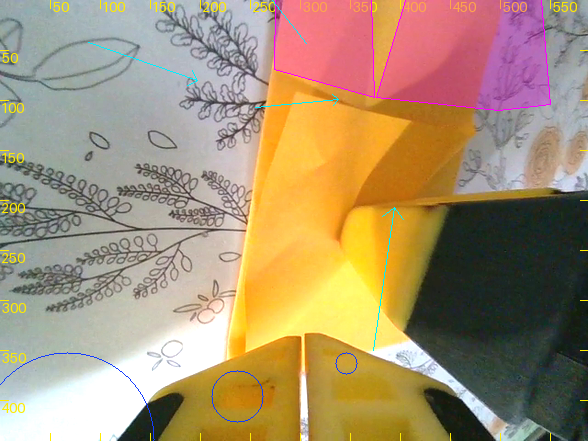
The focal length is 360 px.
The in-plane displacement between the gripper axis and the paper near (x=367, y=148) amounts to 0.022 m right and 0.042 m up.
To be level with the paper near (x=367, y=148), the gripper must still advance 0.048 m.
